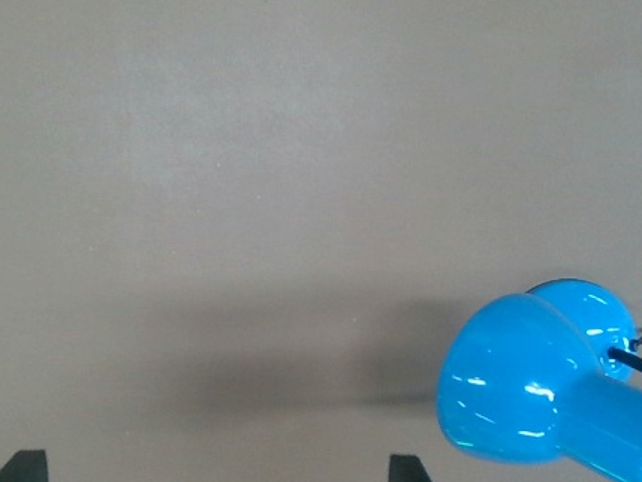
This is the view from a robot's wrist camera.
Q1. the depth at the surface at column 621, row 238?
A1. 60.3 cm

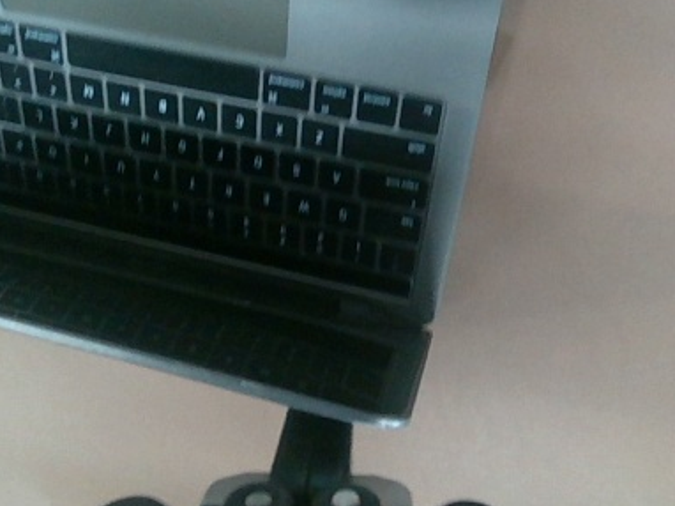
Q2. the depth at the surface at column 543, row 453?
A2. 37.9 cm

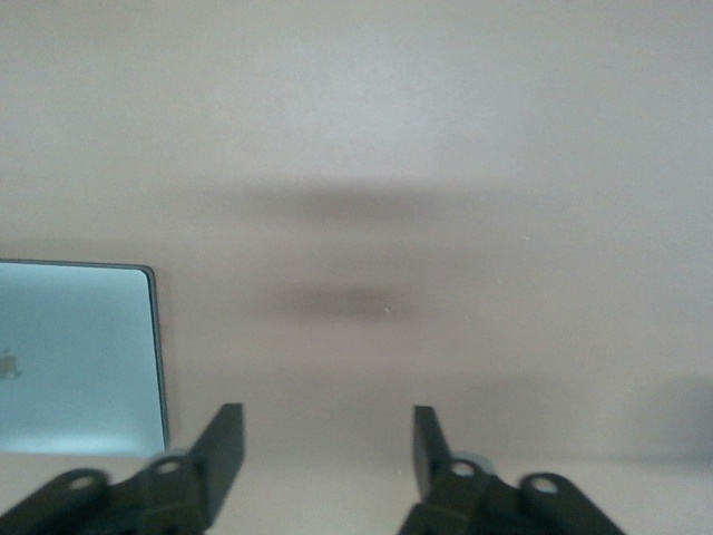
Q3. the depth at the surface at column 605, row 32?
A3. 35.7 cm

